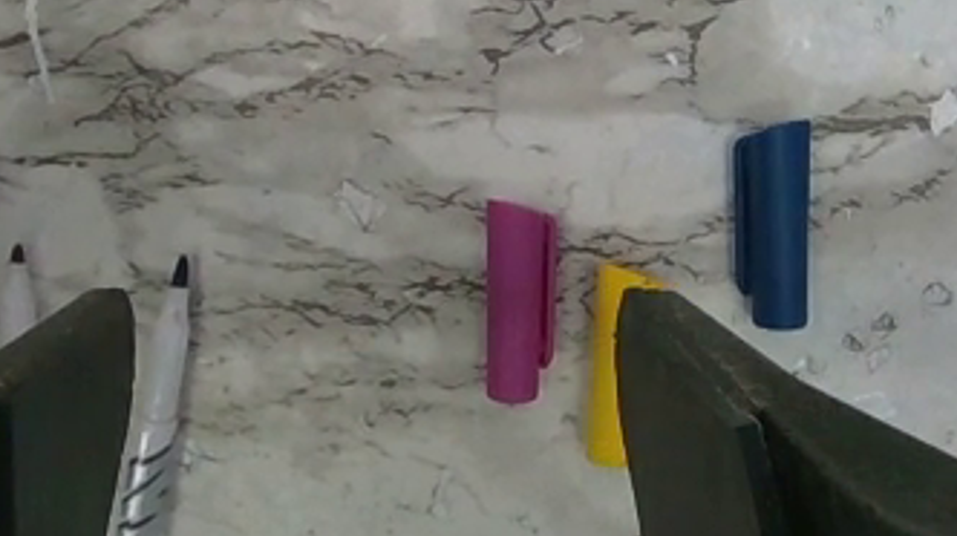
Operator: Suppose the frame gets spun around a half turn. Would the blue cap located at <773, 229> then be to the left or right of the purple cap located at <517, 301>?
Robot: left
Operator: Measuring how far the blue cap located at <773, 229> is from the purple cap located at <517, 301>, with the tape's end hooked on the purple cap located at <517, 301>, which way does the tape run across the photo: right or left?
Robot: right
